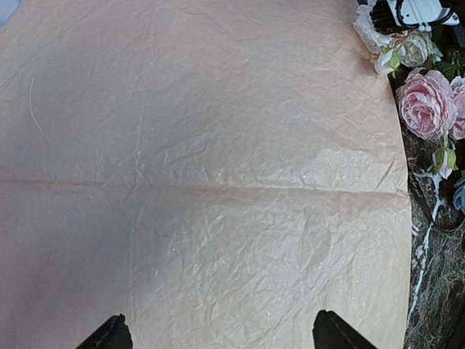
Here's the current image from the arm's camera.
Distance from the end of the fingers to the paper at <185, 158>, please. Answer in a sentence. It's 17.3 cm.
